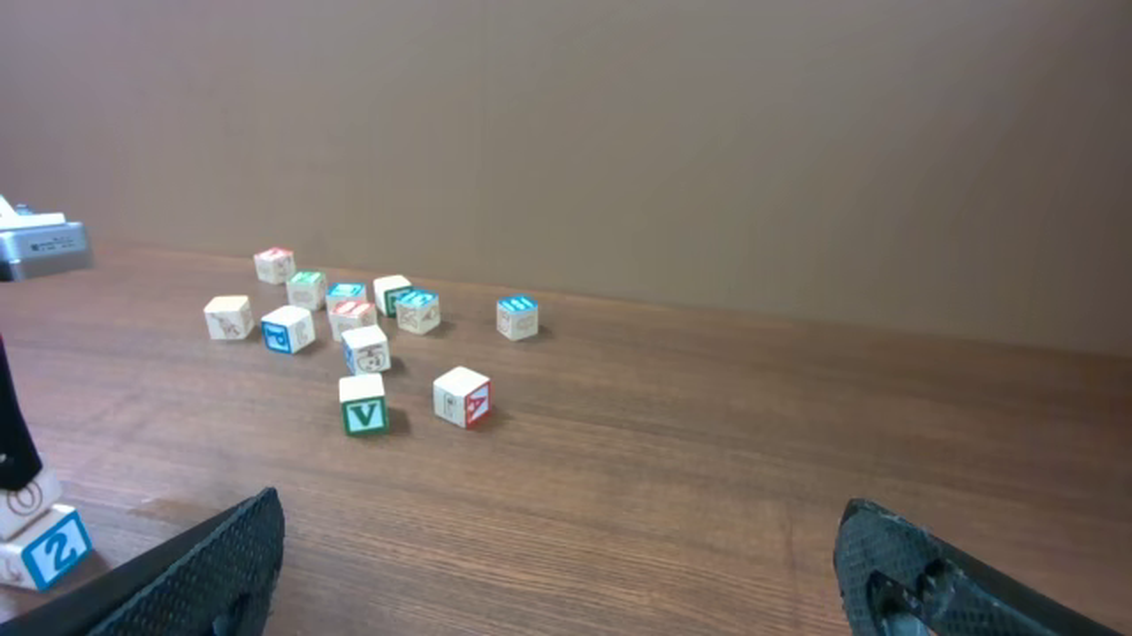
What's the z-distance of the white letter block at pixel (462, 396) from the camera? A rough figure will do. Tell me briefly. Looks like 16 inches.
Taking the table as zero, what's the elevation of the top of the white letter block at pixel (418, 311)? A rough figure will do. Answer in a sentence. It reaches 1 inch.
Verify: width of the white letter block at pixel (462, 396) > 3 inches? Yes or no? no
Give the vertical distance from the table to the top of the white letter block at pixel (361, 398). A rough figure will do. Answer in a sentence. It reaches 1 inch.
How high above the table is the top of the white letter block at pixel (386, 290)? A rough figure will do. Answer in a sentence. Its top is 1 inch up.
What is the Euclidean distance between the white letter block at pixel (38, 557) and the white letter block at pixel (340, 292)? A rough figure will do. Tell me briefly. Close to 12 inches.
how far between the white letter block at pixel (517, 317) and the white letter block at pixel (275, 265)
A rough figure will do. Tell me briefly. Around 11 inches.
